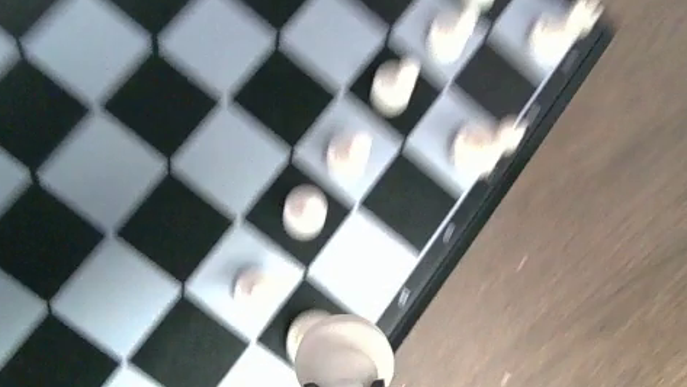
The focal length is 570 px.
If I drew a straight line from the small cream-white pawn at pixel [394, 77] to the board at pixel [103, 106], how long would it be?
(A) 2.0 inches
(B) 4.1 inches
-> B
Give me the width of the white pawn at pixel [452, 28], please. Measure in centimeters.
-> 1.6 centimeters
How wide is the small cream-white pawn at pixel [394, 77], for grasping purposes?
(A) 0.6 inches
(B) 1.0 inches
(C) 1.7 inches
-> A
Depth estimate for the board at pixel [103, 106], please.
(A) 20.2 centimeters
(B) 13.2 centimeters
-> A
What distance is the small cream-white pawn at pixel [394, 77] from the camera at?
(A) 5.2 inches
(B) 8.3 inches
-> B
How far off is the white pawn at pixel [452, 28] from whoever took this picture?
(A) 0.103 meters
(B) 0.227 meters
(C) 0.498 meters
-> B
